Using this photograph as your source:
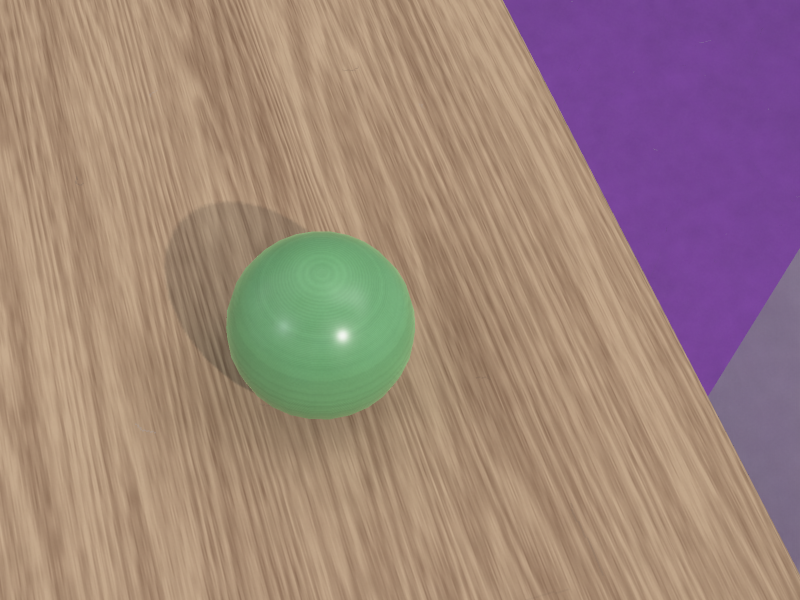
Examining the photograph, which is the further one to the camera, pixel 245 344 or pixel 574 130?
pixel 574 130

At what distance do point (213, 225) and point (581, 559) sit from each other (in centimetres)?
16.7

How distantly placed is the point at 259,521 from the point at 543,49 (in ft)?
3.914

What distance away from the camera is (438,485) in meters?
0.354

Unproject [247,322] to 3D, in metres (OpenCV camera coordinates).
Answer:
(-0.043, 0.006, 0.328)

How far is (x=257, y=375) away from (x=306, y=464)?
39 millimetres

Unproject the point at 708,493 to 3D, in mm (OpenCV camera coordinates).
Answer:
(96, 60, 358)

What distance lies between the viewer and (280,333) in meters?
0.322

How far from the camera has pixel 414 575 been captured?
1.108 ft

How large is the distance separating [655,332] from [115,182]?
19.5 cm

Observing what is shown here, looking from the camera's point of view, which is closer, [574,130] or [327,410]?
[327,410]

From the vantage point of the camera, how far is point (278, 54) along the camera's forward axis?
446mm

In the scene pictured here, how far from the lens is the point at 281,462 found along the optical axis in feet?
1.162

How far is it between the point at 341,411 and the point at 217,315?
0.068 metres

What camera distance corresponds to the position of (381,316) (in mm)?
327

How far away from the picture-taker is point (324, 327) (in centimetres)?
32.0

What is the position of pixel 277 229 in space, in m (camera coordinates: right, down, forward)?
(-0.043, -0.025, 0.401)

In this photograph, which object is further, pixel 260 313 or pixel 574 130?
pixel 574 130

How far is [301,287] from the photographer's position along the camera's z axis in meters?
0.323

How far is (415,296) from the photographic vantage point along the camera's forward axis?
15.36 inches

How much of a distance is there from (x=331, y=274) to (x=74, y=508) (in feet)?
0.345
